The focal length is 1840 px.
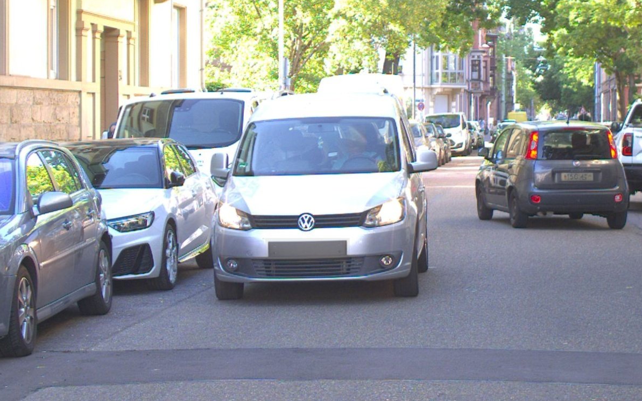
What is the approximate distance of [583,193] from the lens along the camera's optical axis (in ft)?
82.8

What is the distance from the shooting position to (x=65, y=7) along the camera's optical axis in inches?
1175

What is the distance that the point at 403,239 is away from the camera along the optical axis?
1550 cm

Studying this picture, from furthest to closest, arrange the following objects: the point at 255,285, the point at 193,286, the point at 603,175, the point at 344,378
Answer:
the point at 603,175
the point at 193,286
the point at 255,285
the point at 344,378

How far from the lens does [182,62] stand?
38903 millimetres

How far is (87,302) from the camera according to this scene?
44.8 feet

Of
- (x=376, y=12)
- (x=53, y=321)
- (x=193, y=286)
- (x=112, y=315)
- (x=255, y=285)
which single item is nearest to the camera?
(x=53, y=321)

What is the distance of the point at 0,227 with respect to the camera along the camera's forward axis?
40.0ft

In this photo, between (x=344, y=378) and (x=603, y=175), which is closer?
(x=344, y=378)

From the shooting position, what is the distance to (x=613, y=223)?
2686cm

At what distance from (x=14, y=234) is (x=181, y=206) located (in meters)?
5.16

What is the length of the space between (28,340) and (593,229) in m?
14.9

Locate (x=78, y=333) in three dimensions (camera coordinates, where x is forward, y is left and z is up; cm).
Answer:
(1380, 181, -99)

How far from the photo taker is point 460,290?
16.5 meters

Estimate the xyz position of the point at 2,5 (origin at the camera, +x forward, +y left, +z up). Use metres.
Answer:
(27.32, 4.74, 2.89)

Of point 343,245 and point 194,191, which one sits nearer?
point 343,245

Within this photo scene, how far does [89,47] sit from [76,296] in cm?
1826

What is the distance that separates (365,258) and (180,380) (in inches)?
187

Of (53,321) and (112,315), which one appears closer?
(53,321)

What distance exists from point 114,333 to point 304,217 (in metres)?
2.54

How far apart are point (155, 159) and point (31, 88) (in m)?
9.80

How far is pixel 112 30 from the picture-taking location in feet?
106

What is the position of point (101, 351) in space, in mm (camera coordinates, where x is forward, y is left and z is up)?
(12675, 1508, -1028)
